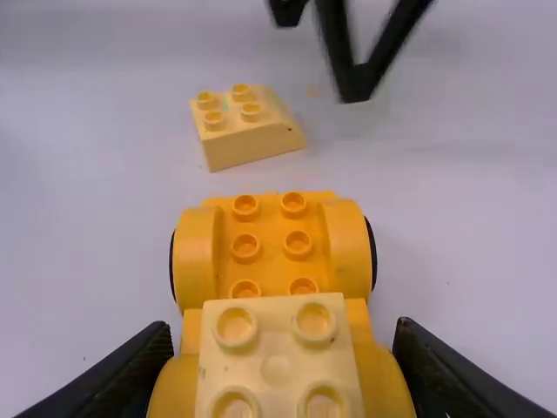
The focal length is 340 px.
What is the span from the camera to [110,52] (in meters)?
0.233

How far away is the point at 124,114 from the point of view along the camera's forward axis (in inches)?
7.42

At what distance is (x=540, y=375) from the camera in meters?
0.101

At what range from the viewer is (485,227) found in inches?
5.29

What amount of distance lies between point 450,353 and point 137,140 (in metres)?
0.164

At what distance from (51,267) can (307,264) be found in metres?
0.099

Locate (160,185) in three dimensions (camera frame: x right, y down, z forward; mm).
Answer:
(-53, -12, 153)

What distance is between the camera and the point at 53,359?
10.7cm

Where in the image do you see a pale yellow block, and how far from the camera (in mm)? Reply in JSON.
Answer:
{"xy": [277, 370], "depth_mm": 68}

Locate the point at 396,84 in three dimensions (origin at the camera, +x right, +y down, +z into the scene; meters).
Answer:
(0.068, -0.075, 0.199)

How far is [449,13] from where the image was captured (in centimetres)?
25.8

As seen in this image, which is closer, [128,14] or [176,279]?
[176,279]

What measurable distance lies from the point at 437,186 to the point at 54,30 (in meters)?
0.294

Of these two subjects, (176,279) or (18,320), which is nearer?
(176,279)

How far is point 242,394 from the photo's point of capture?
0.063 metres

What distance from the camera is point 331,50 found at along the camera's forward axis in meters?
0.123

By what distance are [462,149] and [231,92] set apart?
0.114 meters

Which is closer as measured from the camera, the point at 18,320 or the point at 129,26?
the point at 18,320
